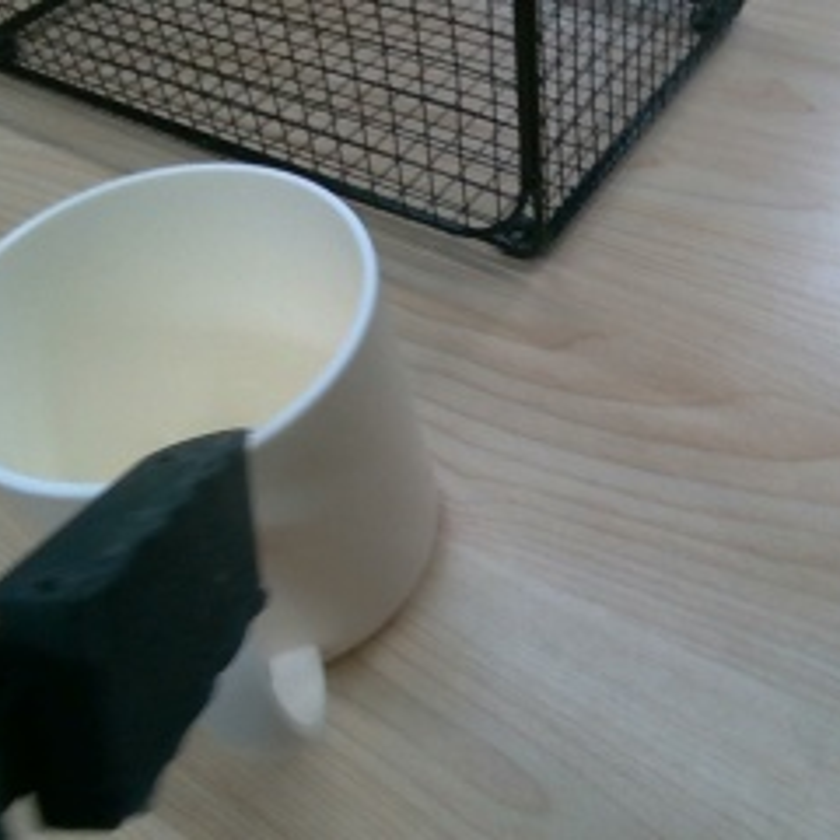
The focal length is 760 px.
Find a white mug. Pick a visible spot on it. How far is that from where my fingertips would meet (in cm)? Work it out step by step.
Where the fingertips would meet: pixel (566, 463), depth ≈ 11.2 cm
White mug: pixel (166, 316), depth ≈ 17.7 cm
Ahead = object depth - fingertip depth = 17.7 - 11.2 = 6.5 cm
Right of the fingertips ≈ -8.8 cm
Down from the fingertips ≈ -3.1 cm
Straight-line distance = sqrt(ahead^2 + right^2 + down^2) = sqrt(6.5^2 + (-8.8)^2 + (-3.1)^2) = 11.4 cm
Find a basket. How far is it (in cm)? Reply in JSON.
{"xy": [460, 110], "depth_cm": 31.7}
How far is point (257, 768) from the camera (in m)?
0.175
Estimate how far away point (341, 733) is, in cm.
17.8
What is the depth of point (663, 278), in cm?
26.1
